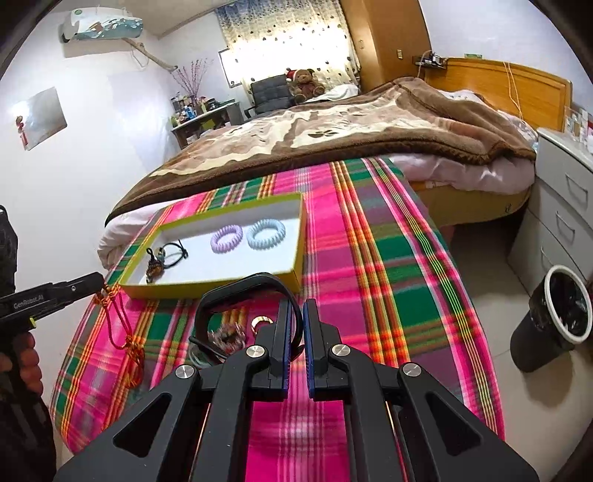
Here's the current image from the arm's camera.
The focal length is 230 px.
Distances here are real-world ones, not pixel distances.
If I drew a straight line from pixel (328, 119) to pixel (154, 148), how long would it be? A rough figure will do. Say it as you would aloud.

One thousand seven hundred sixty-one millimetres

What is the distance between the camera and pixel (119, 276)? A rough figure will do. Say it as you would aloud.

Three hundred forty-two millimetres

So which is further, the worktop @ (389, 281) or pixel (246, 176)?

Pixel (246, 176)

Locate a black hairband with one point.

(241, 287)

